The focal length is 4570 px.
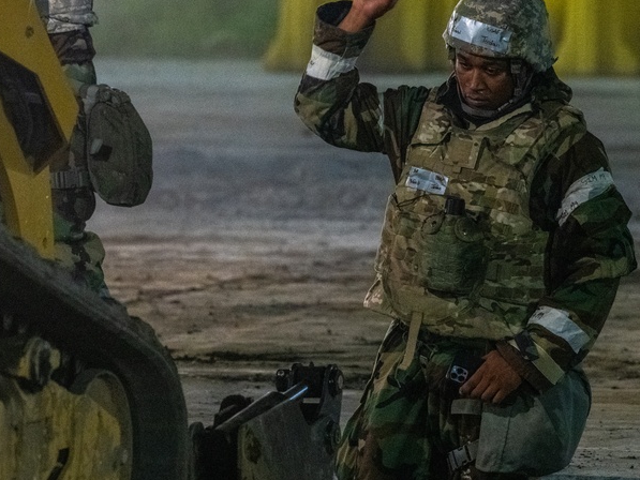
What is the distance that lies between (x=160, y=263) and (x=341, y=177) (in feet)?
28.0

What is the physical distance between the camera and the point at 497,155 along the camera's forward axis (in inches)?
486

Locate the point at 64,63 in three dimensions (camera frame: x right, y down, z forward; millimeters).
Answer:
(-915, -633, 16386)

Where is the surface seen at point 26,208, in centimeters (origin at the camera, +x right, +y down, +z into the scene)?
(-79, -9, 1229)

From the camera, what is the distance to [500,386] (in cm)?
1214

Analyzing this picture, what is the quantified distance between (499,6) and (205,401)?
525 cm

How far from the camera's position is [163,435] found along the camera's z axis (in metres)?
11.9

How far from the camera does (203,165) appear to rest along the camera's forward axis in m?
37.7

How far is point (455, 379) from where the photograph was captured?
12.6 m

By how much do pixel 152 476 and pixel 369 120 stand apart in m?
1.45

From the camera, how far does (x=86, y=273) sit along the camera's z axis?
16.6 m

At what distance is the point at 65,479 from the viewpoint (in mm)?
10948

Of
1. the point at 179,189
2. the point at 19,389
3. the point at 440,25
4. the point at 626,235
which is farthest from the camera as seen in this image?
the point at 440,25

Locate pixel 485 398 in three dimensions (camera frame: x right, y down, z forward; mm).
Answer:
(443, 424, 12253)

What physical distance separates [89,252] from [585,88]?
118ft

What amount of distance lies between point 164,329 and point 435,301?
9719mm

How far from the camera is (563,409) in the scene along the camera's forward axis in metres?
12.5

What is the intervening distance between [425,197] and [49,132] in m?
1.10

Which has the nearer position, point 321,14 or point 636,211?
point 321,14

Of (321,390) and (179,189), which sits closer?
(321,390)

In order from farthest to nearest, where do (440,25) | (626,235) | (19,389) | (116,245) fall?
(440,25) → (116,245) → (626,235) → (19,389)

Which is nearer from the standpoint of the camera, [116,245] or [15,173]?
[15,173]

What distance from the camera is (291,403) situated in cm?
1333
